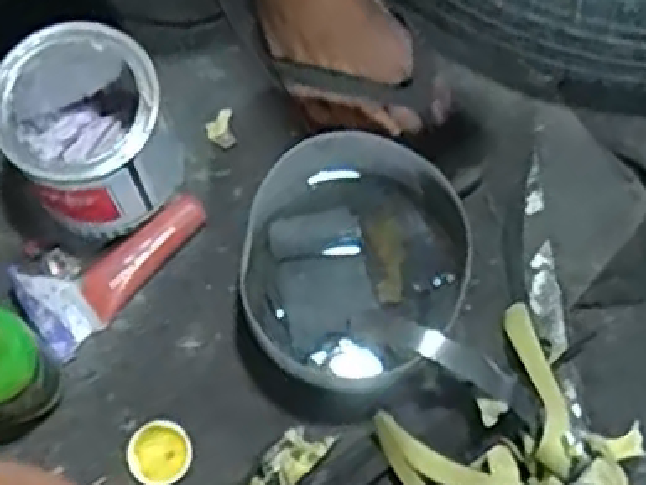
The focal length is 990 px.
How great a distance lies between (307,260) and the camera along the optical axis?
2.175 feet

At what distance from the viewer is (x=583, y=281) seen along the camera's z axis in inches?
27.58

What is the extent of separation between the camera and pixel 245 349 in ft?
2.192

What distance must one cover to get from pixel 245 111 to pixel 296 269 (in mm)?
140

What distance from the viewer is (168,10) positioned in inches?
29.84

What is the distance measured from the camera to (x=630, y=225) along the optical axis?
0.711 metres

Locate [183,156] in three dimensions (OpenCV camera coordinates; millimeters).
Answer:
(-102, -63, 717)

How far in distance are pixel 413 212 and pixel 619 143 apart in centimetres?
17.1

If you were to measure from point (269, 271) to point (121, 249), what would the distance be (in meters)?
0.107

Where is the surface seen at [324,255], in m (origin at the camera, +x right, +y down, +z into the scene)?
(0.001, 0.009, 0.660)

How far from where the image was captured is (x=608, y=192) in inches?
28.32

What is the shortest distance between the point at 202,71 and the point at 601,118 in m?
0.300

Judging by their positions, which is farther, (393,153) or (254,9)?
(254,9)

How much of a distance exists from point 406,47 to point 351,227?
13.4 cm

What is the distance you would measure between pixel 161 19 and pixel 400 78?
0.653ft

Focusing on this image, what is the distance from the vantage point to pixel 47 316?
0.660m

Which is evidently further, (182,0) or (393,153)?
(182,0)

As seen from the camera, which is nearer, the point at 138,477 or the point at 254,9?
the point at 138,477

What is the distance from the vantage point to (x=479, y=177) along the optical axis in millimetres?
706

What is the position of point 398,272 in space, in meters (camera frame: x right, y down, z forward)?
(0.050, 0.020, 0.660)

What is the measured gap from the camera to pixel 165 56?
2.462 ft
